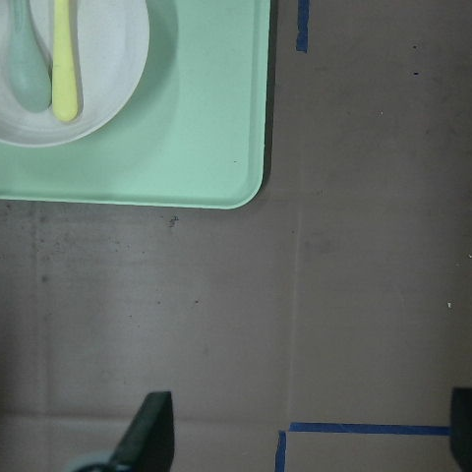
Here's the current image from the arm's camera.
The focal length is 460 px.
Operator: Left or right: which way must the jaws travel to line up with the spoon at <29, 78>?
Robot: Left
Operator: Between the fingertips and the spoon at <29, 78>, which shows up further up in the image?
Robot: The spoon at <29, 78>
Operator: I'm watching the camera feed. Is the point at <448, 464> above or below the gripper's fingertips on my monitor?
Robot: Below
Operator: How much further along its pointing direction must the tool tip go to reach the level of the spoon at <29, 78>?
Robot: Roughly 10.7 in
